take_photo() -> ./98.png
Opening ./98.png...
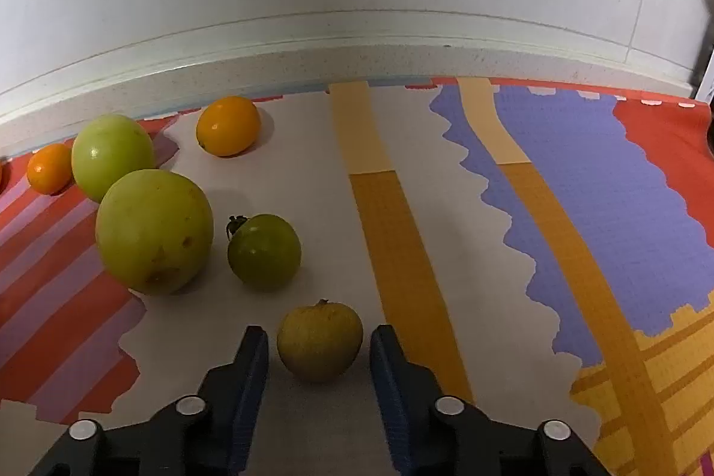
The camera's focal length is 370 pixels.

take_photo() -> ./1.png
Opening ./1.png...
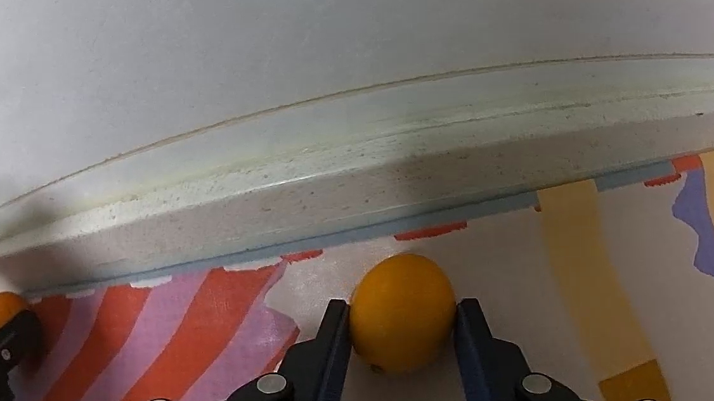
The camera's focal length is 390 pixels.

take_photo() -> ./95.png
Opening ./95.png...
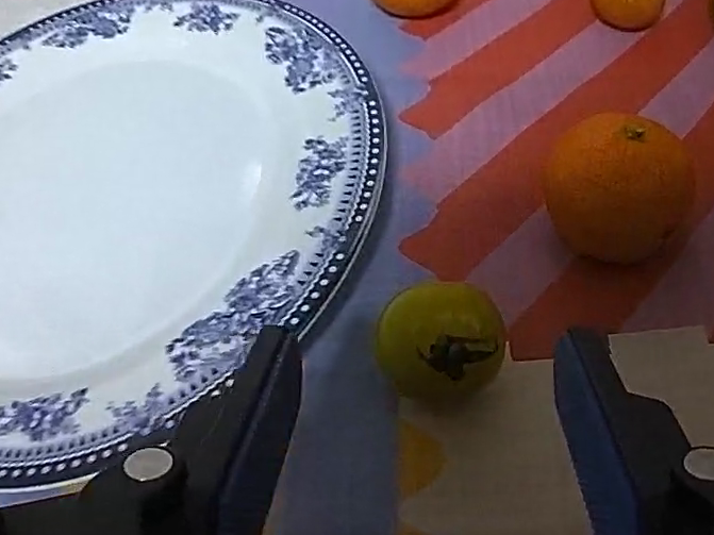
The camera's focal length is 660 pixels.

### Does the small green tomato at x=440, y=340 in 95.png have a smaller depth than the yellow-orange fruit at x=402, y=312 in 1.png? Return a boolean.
False

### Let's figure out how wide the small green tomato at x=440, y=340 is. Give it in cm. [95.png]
2.9 centimetres.

